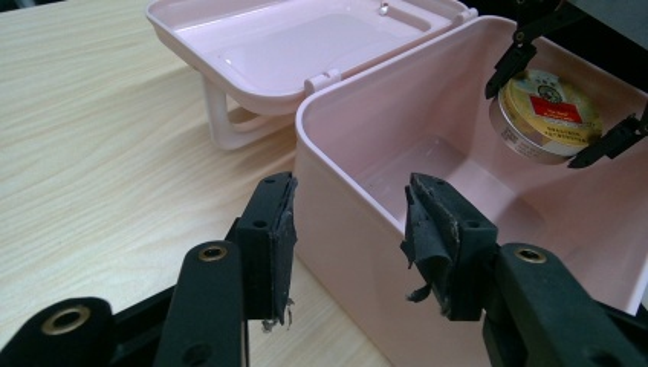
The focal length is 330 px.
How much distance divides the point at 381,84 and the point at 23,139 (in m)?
0.292

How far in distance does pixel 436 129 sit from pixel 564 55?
0.412ft

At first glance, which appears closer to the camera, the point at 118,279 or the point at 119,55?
the point at 118,279

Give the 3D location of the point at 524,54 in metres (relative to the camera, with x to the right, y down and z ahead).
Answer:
(0.137, -0.088, 0.224)

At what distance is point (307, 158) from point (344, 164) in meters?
0.104

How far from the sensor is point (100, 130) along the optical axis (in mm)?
289

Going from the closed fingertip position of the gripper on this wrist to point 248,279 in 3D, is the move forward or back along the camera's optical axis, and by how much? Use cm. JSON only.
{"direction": "back", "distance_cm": 3.6}

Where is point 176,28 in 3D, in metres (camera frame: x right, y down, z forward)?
(-0.114, -0.120, 0.255)

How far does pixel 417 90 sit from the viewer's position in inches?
10.09

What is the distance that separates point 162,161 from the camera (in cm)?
28.2

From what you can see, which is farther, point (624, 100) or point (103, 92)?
point (103, 92)

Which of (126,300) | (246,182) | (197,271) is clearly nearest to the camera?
(197,271)

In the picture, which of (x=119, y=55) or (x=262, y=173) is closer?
(x=262, y=173)

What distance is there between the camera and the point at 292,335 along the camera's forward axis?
0.717ft

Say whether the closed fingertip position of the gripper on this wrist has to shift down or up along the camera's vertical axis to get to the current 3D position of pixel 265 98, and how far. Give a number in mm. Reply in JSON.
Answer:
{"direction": "up", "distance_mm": 54}

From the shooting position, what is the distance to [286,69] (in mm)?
238

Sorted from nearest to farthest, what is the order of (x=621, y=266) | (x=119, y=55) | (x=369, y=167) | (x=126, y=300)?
(x=621, y=266) → (x=126, y=300) → (x=369, y=167) → (x=119, y=55)

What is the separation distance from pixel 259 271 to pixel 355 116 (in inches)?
6.03

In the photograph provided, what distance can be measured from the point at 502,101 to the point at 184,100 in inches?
11.08

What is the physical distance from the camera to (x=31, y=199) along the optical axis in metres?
0.244

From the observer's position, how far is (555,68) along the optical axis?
246mm

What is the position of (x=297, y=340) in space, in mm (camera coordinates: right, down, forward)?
(-18, 103, 217)

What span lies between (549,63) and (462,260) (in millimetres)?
243

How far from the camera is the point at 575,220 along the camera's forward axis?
280 mm

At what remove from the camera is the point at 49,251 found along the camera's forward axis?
225 millimetres

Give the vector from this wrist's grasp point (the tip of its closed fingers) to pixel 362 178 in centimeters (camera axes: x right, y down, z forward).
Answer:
(2.6, -1.2, 18.7)

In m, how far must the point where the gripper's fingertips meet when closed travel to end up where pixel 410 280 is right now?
0.056
